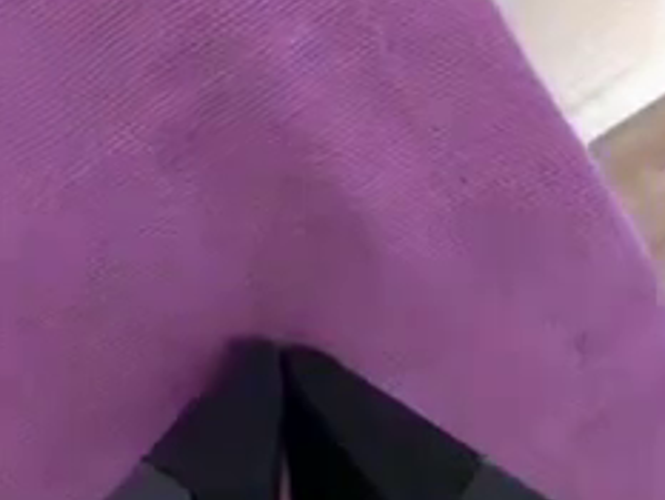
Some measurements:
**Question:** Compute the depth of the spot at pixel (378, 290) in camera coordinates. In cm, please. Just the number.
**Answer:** 11.4

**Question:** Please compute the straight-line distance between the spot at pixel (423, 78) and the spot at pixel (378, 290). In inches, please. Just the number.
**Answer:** 1.0

